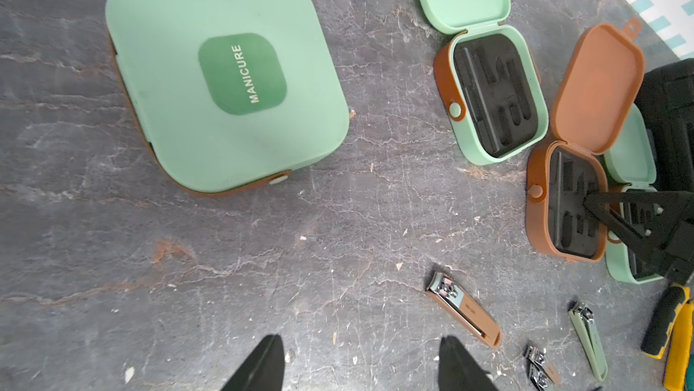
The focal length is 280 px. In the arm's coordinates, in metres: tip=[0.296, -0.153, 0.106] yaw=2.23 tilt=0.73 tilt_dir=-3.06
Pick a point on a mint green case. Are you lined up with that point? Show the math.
Mint green case: pixel (224, 59)
Where the gripper would land if lowered vertically: (292, 297)
Offset right in the image ≈ -0.045 m
Offset up in the image ≈ 0.123 m
Image right, in the arm's axes = (cos(yaw), sin(yaw)) = (cos(2.23), sin(2.23)) = (-0.612, 0.790)
Image up, in the arm's axes = (-sin(yaw), cos(yaw)) = (-0.790, -0.612)
Move = offset right * image right + offset up * image up = -0.045 * (-0.612, 0.790) + 0.123 * (-0.790, -0.612) = (-0.070, -0.111) m
New position = tip + move = (0.296, -0.153) + (-0.070, -0.111) = (0.226, -0.264) m
Distance to move = sqrt((-0.070)^2 + (-0.111)^2) = 0.131 m
Lined up (within 0.02 m)? 0.131 >= 0.02, so no
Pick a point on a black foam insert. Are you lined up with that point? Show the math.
Black foam insert: pixel (488, 63)
Where the gripper would land if lowered vertically: (292, 297)
Offset right in the image ≈ 0.170 m
Offset up in the image ≈ 0.179 m
Image right, in the arm's axes = (cos(yaw), sin(yaw)) = (cos(2.23), sin(2.23)) = (-0.612, 0.790)
Image up, in the arm's axes = (-sin(yaw), cos(yaw)) = (-0.790, -0.612)
Move = offset right * image right + offset up * image up = 0.170 * (-0.612, 0.790) + 0.179 * (-0.790, -0.612) = (-0.245, 0.025) m
New position = tip + move = (0.296, -0.153) + (-0.245, 0.025) = (0.051, -0.128) m
Distance to move = sqrt((-0.245)^2 + 0.025^2) = 0.246 m
Lined up (within 0.02 m)? 0.246 >= 0.02, so no
